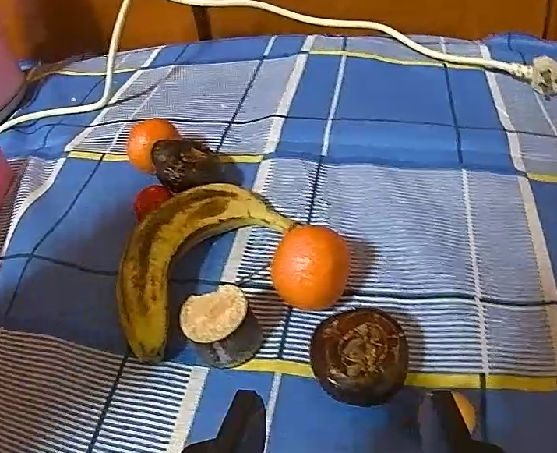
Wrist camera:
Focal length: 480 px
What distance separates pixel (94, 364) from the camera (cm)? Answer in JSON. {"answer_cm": 23}
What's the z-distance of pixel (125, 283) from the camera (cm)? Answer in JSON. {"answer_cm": 23}
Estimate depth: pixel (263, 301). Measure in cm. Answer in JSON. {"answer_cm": 24}
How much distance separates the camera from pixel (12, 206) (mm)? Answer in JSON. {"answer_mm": 330}
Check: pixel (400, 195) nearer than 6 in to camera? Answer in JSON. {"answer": false}
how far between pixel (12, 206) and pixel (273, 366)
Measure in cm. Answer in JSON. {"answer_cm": 25}
